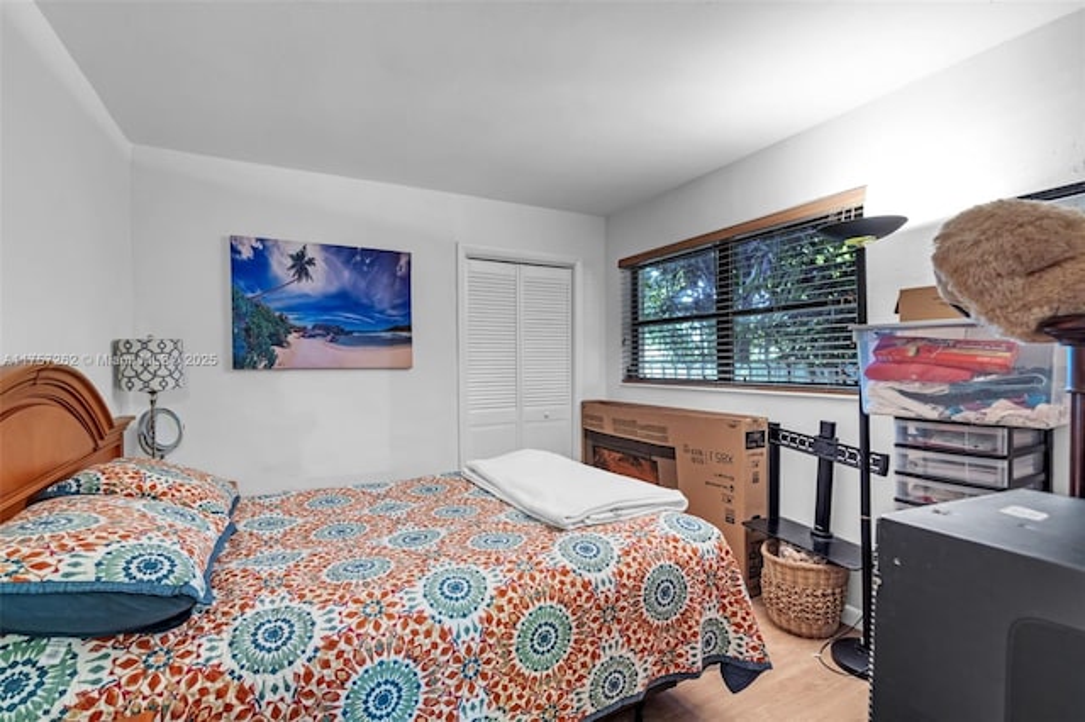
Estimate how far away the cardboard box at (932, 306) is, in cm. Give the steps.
Edge pixels: (898, 317), (961, 314)
True span: about 25.9 cm
Span in the image = sqrt((961 - 898)^2 + (317 - 314)^2) = 63 px
Focal length: about 520 px
Depth = focal length * true span / span in the image = 520 * 25.9 / 63 = 213.8 cm
